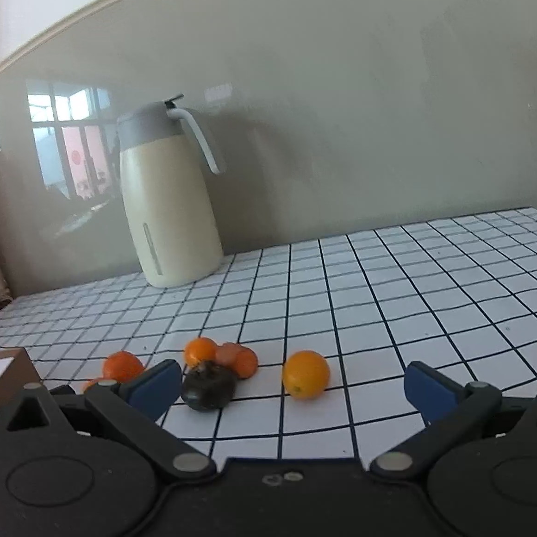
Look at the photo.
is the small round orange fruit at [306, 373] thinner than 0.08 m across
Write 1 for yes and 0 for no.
1

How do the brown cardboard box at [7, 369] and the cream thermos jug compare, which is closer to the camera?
Going with the brown cardboard box.

